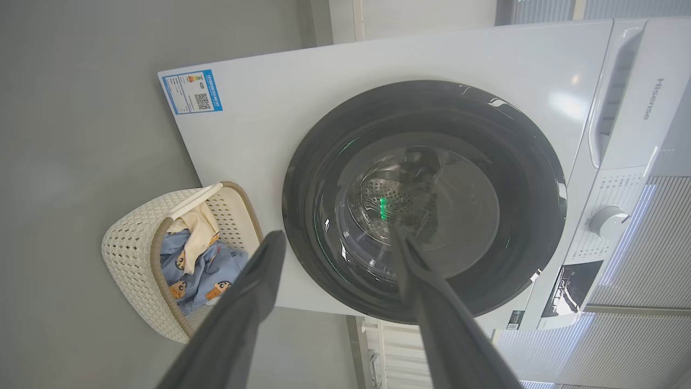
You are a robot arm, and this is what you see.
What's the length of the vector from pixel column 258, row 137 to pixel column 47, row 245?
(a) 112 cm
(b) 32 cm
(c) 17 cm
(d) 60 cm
b
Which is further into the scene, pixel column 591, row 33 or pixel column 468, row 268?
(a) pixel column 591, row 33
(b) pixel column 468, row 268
b
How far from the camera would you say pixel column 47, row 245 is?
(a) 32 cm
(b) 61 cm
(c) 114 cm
a
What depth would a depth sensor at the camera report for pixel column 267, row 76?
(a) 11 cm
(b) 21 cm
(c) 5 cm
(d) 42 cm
d
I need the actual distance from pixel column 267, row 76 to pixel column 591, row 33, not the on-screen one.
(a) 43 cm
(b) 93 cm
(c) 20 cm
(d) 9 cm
a
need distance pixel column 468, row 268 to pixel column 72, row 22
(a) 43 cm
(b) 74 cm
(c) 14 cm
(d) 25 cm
b
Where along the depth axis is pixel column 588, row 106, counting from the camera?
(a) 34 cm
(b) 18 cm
a
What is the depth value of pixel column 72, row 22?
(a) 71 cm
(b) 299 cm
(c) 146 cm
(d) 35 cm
d
